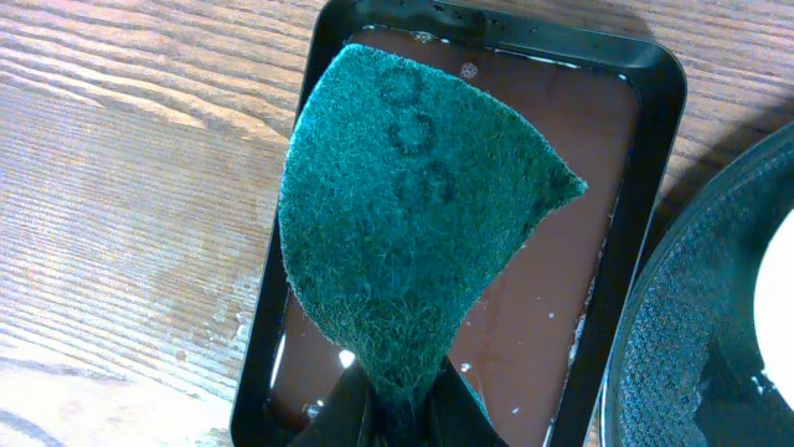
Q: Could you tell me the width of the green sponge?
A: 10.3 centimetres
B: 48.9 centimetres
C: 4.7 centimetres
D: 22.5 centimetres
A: C
